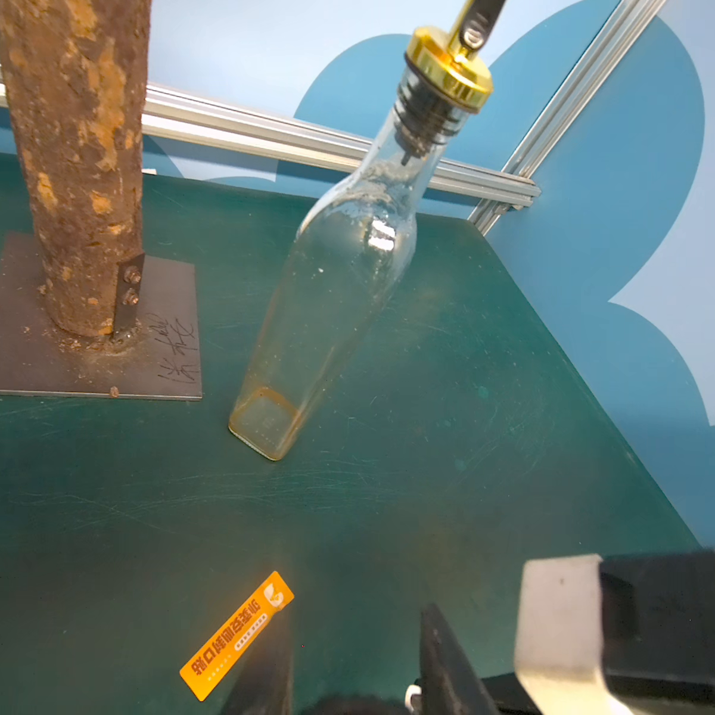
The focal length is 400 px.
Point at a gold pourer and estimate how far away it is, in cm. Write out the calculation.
Pixel: (451, 72)
Edge pixels: (413, 76), (493, 86)
Size in pixels = sqrt((493 - 413)**2 + (86 - 76)**2) = 81 px
True size ~ 3.0 cm
Distance = focal length * true size / size in pixels = 400 * 3.0 / 81 = 14.8 cm
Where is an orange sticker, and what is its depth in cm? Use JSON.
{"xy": [237, 634], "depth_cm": 25.1}
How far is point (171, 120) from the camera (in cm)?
37.1
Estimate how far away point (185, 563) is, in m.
0.258
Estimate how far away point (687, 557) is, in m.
0.086
